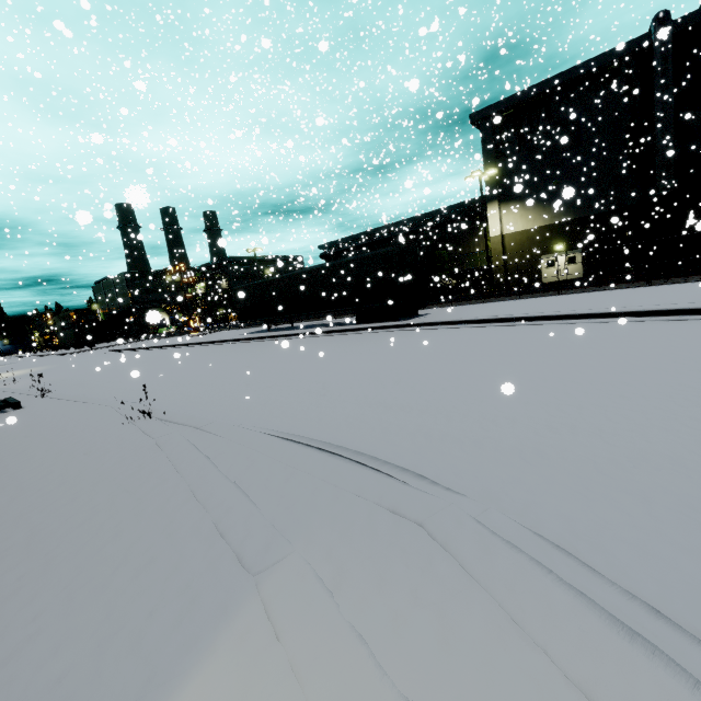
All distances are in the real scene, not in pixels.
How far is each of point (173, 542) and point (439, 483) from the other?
232cm

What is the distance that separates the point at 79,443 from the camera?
18.8ft

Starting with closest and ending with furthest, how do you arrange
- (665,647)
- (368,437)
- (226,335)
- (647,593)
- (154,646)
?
(665,647) → (154,646) → (647,593) → (368,437) → (226,335)

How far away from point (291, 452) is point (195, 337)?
33.1 m

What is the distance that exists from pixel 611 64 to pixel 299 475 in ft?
119

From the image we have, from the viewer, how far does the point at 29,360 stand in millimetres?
49656

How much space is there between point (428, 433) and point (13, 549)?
421 centimetres

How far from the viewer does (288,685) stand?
1.55 meters

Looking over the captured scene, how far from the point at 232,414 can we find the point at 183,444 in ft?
6.99

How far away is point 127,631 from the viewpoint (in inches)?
76.8

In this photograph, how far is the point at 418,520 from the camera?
8.00 ft

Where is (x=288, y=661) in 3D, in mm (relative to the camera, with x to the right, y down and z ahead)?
(-290, 1457, 1645)

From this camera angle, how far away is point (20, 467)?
5.02m

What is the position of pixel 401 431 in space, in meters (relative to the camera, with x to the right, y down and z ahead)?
(0.69, 1.09, 4.77)

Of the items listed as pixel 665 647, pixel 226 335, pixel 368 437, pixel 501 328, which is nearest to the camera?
pixel 665 647

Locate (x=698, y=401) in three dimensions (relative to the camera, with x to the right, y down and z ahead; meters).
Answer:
(4.19, 0.61, 4.23)

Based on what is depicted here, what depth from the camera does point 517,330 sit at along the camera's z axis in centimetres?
1116

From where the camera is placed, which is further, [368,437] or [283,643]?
[368,437]

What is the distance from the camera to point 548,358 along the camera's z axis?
720 centimetres

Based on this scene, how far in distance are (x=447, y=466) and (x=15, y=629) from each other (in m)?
3.42

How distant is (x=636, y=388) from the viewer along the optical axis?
16.2 feet

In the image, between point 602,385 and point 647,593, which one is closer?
point 647,593

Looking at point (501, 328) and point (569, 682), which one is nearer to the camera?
point (569, 682)
